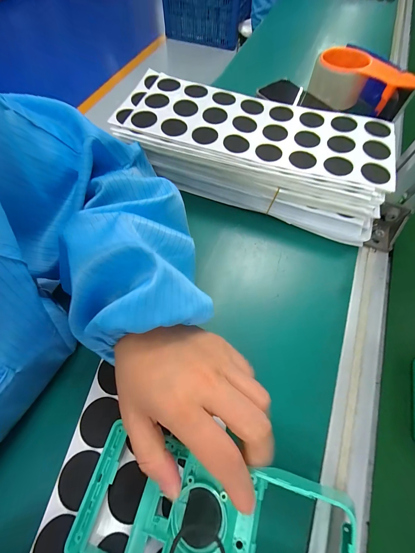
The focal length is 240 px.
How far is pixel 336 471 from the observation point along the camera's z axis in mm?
196

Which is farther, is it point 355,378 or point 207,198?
point 207,198

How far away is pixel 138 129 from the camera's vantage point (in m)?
0.270

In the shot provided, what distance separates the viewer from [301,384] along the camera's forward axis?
0.232 metres

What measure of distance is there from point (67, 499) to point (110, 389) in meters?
0.074

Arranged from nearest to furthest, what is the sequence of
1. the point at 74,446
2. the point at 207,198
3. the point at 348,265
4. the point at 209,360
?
the point at 209,360, the point at 74,446, the point at 348,265, the point at 207,198

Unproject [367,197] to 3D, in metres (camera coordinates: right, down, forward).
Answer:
(0.165, -0.081, 0.244)

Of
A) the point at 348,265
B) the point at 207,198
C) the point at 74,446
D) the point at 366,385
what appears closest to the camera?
the point at 74,446

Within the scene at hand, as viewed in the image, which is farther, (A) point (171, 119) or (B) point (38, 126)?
(A) point (171, 119)

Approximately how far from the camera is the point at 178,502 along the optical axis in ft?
0.549

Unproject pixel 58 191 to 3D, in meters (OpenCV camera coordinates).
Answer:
(-0.129, -0.074, 0.205)

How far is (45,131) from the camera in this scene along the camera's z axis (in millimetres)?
187

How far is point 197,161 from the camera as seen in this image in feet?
0.893

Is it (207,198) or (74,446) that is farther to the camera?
(207,198)

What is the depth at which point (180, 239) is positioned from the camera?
0.657 feet

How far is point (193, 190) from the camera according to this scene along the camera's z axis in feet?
1.028

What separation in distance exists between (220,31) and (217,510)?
9.004 feet

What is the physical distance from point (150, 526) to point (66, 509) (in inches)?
2.50

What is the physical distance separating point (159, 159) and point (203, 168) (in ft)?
0.186

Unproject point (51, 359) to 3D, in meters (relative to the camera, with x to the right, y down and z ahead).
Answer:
(-0.127, 0.068, 0.192)

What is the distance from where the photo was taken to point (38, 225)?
0.201 metres

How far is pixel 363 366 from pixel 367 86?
1.490ft

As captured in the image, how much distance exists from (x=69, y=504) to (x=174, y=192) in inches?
10.20
